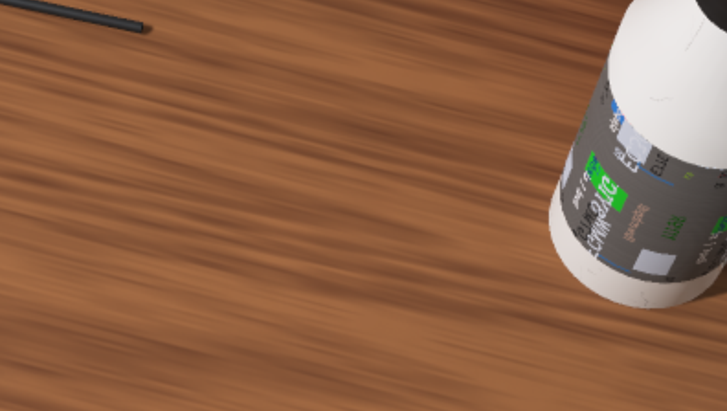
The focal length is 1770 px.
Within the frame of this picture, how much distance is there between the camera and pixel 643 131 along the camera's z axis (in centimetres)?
44.5

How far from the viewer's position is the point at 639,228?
473 mm

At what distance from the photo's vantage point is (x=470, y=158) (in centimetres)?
52.6

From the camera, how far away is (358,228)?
0.51 m

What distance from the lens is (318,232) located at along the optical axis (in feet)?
1.66

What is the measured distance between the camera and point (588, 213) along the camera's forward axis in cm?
48.5
